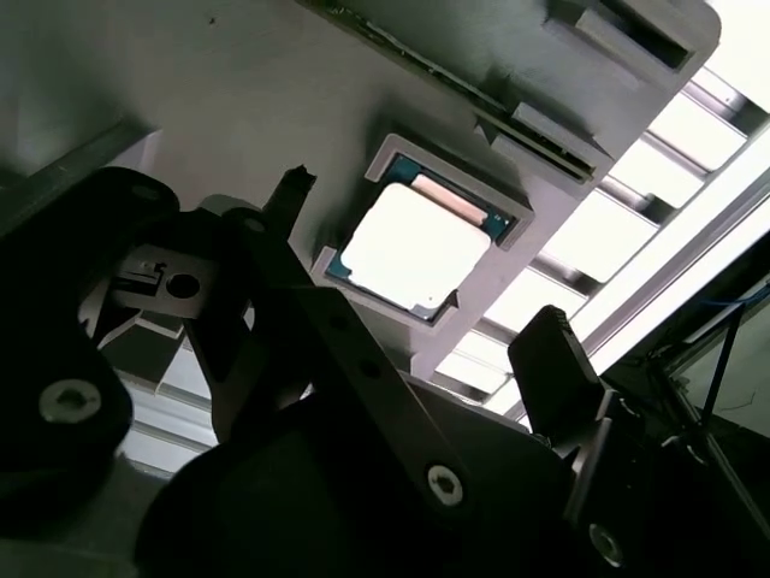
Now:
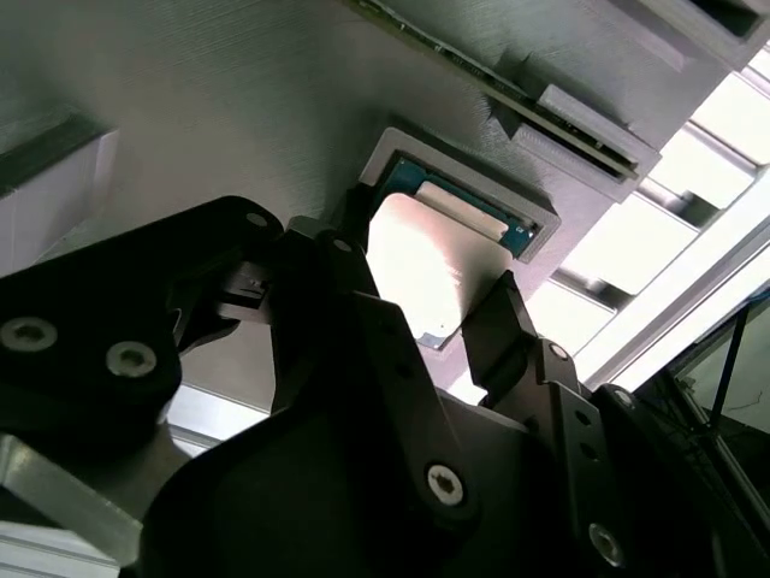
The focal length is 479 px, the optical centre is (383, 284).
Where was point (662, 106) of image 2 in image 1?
[621, 120]
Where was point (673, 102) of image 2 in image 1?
[630, 117]
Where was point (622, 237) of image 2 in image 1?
[592, 232]
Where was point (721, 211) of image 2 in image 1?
[677, 210]
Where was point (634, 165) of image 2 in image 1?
[592, 170]
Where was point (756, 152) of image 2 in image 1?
[706, 160]
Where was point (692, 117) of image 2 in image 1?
[648, 129]
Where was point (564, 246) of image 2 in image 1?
[540, 237]
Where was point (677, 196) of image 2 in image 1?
[642, 197]
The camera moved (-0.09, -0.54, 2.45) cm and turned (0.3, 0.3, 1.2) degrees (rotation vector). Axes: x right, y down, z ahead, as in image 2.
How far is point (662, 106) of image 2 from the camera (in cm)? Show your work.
Same point in image 1: (621, 120)
Lens distortion: small
Without the rotation = (621, 120) rotated by (-0.3, -0.3, -1.2) degrees = (614, 118)
Disparity in x = 614 - 662 = -48 px
Pixels from centre = 614 - 383 = 231 px
Depth = (focal length * move right - pixels from centre * move ahead) / disparity = (479 * (-0.09) - 231 * 2.45) / (-48) = (-43.11 - 565.95) / (-48) = -609.06 / (-48) = 12.7 cm
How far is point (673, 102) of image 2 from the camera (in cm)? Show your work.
Same point in image 1: (630, 117)
Lens distortion: small
Without the rotation = (630, 117) rotated by (-0.3, -0.3, -1.2) degrees = (623, 115)
Disparity in x = 623 - 673 = -50 px
Pixels from centre = 623 - 383 = 240 px
Depth = (focal length * move right - pixels from centre * move ahead) / disparity = (479 * (-0.09) - 240 * 2.45) / (-50) = (-43.11 - 588) / (-50) = -631.11 / (-50) = 12.6 cm
